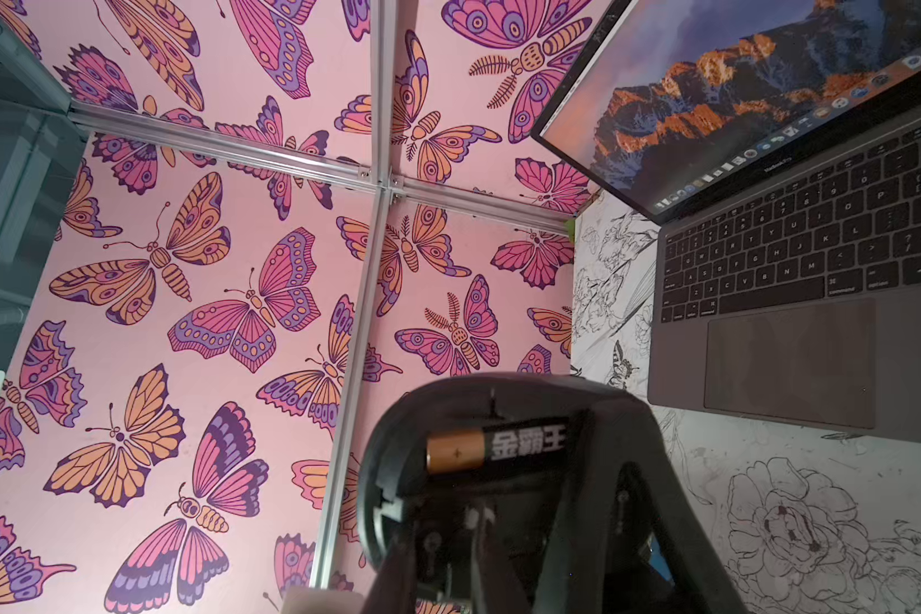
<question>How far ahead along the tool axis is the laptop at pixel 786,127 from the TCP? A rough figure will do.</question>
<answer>0.29 m</answer>
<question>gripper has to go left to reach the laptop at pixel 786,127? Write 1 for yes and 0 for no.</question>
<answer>0</answer>
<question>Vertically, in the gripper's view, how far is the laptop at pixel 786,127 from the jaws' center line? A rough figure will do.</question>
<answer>up by 0.09 m</answer>
